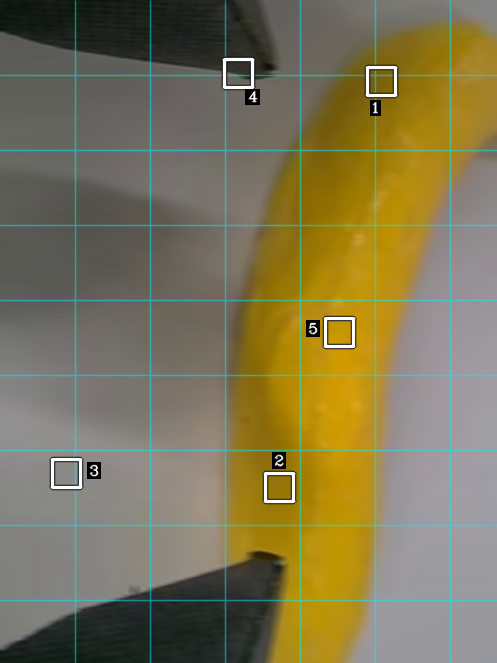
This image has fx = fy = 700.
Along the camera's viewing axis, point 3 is 132 millimetres out.
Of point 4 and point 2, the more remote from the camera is point 2.
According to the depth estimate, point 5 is 135 millimetres from the camera.
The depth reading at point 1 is 146 millimetres.
